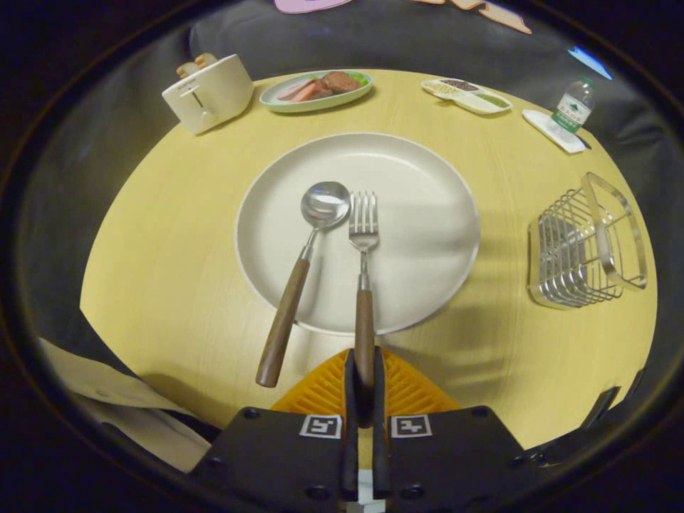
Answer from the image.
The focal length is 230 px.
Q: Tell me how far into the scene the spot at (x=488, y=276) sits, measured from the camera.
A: 172 mm or so.
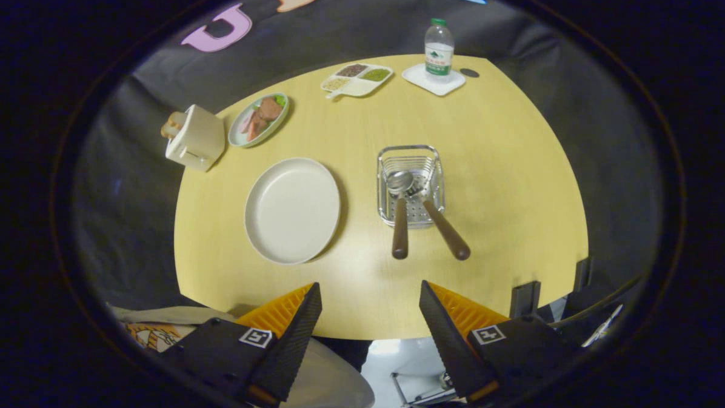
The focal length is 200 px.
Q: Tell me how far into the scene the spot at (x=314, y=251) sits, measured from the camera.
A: 309 mm or so.
